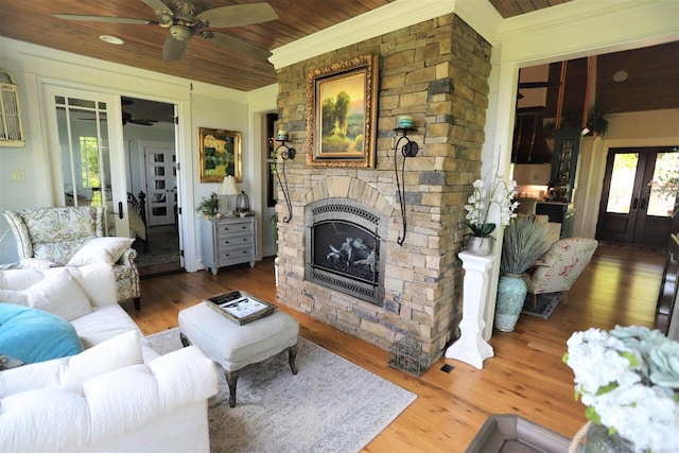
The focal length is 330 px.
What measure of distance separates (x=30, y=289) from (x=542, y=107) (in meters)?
6.96

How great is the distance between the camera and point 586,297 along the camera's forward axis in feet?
13.7

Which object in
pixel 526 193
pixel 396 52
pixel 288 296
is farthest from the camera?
pixel 526 193

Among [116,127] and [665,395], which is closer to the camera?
[665,395]

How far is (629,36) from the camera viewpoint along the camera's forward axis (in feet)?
7.13

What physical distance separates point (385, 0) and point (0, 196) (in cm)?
425

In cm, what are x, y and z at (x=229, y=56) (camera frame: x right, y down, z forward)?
(-121, -186, 361)

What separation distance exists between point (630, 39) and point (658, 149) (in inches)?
268

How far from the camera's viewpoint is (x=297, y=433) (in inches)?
75.8

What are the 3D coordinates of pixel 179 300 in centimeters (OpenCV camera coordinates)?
(-189, 88, 388)

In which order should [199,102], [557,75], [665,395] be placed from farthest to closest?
[557,75] → [199,102] → [665,395]

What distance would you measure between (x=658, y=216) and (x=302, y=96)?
27.1 ft

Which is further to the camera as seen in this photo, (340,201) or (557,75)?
(557,75)

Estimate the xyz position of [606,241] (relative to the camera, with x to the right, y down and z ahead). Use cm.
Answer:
(619, 34, 762)

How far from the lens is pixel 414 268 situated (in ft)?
8.64

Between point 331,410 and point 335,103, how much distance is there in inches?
96.6

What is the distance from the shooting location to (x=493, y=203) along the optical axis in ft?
8.92

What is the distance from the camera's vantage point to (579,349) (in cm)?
81

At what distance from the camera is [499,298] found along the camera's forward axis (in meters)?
3.13

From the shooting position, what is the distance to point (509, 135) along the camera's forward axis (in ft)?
8.91

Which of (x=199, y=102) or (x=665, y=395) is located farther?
(x=199, y=102)

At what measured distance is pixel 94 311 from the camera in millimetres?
2430

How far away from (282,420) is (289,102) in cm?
292
